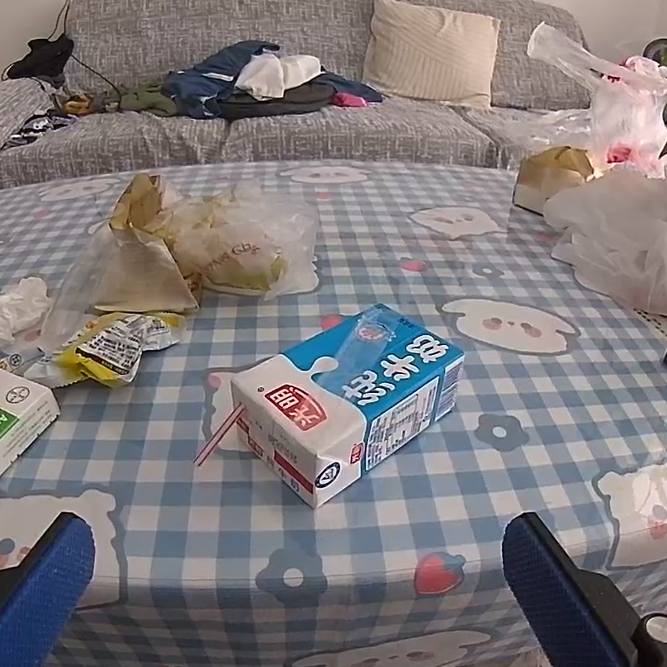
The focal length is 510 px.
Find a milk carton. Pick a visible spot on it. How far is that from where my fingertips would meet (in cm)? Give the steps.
Where the fingertips would meet: at (307, 518), depth ≈ 12.9 cm
Milk carton: at (344, 399), depth ≈ 23.7 cm
Forward = object depth − fingertip depth = 23.7 − 12.9 = 10.8 cm
Right of the fingertips ≈ 1.8 cm
Down from the fingertips ≈ -2.7 cm
Total distance = √(forward² + right² + down²) = √(10.8² + 1.8² + (-2.7)²) = 11.3 cm
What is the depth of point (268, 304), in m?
0.376
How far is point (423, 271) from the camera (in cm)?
42.2
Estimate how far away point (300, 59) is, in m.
1.286
